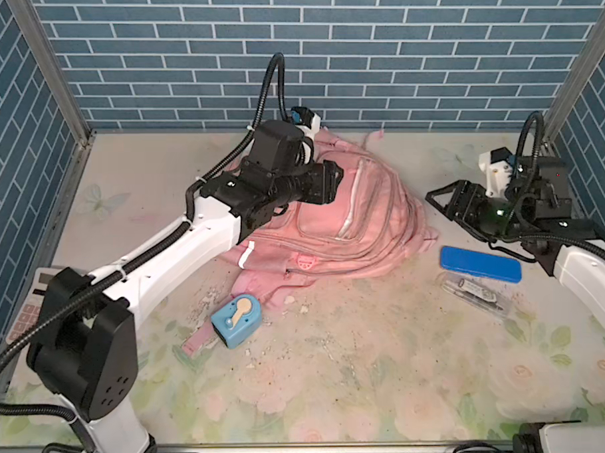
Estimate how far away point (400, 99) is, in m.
1.198
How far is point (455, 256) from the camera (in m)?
0.998
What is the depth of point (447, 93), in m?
1.183
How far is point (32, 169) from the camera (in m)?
1.050
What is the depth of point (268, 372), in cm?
86.0
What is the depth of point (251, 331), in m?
0.880
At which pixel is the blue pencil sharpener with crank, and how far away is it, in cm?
(239, 317), 84.7 cm
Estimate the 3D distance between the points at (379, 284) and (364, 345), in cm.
12.8
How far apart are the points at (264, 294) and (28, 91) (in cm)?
65.5
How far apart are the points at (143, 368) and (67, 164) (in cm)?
59.3
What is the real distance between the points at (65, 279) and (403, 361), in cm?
62.5
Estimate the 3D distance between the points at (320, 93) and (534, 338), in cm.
68.9
